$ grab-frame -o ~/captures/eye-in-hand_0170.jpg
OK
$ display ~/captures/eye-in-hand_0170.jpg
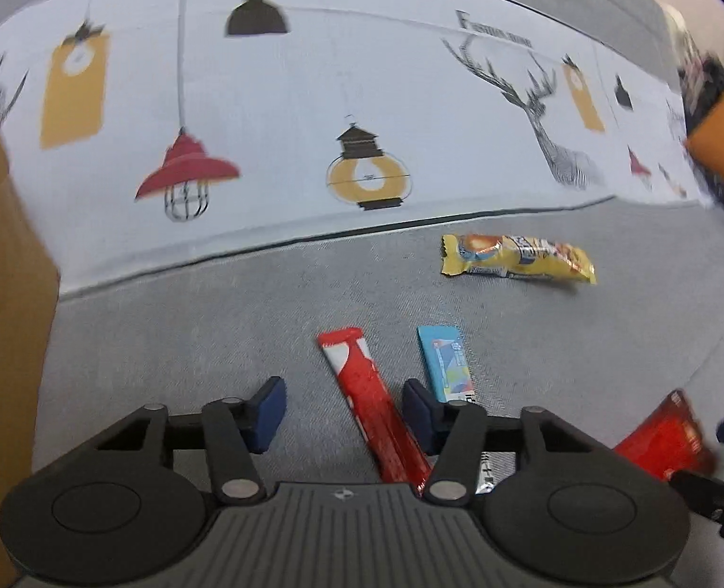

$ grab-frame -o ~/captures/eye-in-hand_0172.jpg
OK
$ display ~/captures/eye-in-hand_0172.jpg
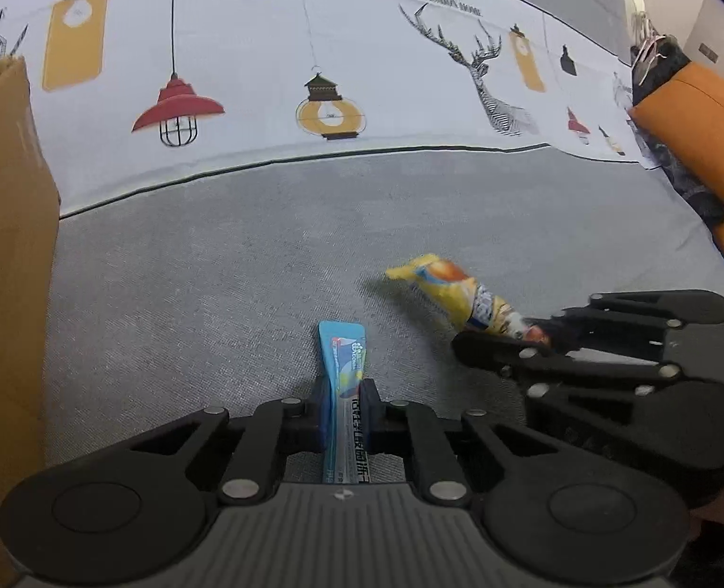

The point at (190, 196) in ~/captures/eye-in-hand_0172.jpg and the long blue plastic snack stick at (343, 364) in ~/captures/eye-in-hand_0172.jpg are 17 cm apart.
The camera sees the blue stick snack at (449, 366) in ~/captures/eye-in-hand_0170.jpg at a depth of 17 cm.
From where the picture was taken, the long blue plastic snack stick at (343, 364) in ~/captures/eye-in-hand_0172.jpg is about 16 cm away.
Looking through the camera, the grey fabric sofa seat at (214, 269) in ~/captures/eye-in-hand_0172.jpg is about 20 cm away.
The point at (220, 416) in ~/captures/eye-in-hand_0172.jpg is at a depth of 9 cm.
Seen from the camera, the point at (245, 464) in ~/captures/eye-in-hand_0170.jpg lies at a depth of 7 cm.
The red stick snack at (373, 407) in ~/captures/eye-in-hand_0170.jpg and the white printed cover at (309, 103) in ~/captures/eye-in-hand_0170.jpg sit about 23 cm from each other.
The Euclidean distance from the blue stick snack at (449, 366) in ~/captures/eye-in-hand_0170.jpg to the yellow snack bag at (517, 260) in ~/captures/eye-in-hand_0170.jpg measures 10 cm.
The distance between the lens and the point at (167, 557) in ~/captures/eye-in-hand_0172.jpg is 4 cm.
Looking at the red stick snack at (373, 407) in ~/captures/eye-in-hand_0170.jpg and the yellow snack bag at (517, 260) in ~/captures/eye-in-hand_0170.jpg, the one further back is the yellow snack bag.
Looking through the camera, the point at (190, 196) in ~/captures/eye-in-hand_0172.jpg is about 23 cm away.
